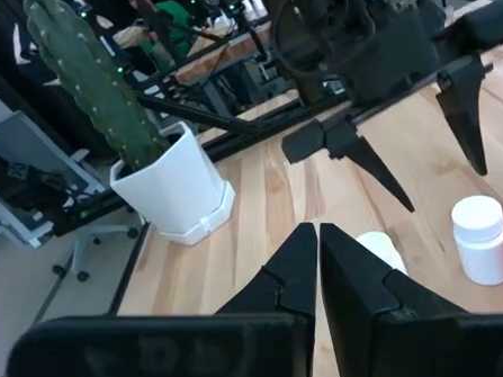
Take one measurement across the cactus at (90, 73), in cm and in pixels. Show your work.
True size ~ 6.3 cm
Edges: (68, 91), (110, 59)
Size in the image = sqrt((110 - 68)**2 + (91 - 59)**2) = 53 px
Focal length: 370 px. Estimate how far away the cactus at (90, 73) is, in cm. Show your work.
Depth = focal length * true size / size in the image = 370 * 6.3 / 53 = 44.0 cm
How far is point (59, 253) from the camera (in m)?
2.853
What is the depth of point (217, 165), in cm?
72.3
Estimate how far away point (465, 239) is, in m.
0.283
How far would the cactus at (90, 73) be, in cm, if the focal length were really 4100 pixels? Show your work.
Depth = focal length * true size / size in the image = 4100 * 6.3 / 53 = 487.4 cm
